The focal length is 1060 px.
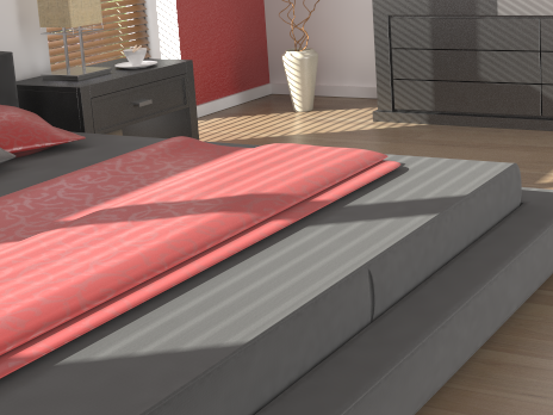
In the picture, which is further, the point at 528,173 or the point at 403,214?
the point at 528,173

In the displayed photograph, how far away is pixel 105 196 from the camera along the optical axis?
2.84 metres

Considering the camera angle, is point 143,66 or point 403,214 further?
point 143,66

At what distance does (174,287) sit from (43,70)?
102 inches

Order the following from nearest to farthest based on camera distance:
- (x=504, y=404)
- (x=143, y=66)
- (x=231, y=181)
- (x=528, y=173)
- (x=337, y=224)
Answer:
(x=504, y=404)
(x=337, y=224)
(x=231, y=181)
(x=528, y=173)
(x=143, y=66)

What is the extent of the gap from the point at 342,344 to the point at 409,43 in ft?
10.0

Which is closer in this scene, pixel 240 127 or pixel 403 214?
pixel 403 214

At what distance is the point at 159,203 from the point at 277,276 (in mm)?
533

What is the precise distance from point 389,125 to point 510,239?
242 cm

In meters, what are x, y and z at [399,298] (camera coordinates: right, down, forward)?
(0.28, 0.20, 2.38)

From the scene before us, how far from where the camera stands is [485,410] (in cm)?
223

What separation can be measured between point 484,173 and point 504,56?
6.64ft

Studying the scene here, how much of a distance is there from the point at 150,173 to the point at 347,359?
3.76 ft

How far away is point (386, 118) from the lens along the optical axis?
515cm

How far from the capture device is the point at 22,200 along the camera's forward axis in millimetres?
2807

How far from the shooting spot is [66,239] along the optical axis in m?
2.40

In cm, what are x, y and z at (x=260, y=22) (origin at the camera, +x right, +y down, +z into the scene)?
(-9, -106, 604)

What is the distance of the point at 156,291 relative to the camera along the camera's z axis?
213 centimetres

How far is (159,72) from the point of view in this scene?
449 centimetres

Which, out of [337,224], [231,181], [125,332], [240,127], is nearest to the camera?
[125,332]

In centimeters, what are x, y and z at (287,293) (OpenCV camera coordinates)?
(2, 17, 211)

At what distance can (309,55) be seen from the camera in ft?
17.9

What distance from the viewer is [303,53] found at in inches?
215
